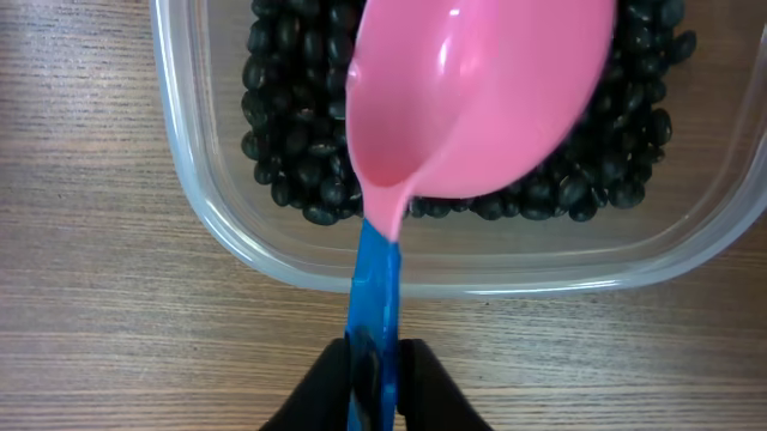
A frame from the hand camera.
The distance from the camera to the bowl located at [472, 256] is 188 millimeters.
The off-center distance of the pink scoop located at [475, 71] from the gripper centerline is 23 millimeters to the right.
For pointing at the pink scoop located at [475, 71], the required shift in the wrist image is up.
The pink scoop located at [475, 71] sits 93 millimeters from the camera.
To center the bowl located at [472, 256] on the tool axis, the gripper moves 44 millimeters to the right and 25 millimeters down.
